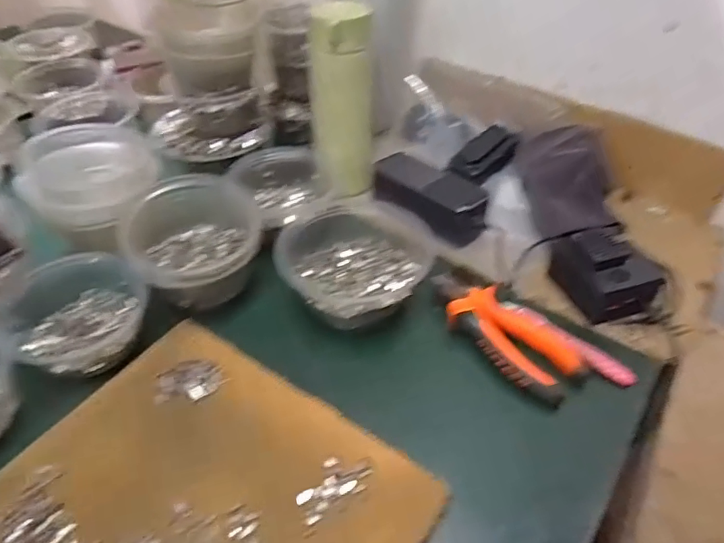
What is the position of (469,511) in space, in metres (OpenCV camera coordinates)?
(0.076, 0.169, 0.371)

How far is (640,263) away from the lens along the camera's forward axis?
1.580 ft

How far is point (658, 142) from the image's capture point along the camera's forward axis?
23.04 inches

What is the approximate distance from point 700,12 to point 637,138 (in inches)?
5.19

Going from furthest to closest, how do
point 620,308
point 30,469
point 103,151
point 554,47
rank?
point 554,47 > point 103,151 > point 620,308 > point 30,469

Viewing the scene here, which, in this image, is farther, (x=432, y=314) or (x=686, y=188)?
(x=686, y=188)

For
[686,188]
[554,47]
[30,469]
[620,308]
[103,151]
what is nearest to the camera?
[30,469]

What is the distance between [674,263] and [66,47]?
828mm

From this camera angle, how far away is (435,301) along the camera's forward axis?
19.49 inches

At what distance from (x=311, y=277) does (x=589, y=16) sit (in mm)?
446

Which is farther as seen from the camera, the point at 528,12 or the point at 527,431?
the point at 528,12

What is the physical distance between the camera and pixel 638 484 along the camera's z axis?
396mm

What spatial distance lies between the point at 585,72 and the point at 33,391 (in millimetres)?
664

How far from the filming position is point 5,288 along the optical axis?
0.48 meters

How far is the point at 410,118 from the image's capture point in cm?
72.5

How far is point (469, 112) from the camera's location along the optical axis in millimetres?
696

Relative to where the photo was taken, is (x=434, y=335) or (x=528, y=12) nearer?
(x=434, y=335)

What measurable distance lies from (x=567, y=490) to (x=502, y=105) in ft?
1.54

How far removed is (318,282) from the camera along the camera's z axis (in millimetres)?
501

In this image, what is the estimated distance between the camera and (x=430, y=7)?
70.7 centimetres

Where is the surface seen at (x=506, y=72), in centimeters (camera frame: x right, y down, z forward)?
(18.9, -26.2, 69.0)

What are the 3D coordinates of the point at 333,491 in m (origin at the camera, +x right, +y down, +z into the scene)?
(-0.019, 0.150, 0.357)

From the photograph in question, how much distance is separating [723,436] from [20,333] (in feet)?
1.88
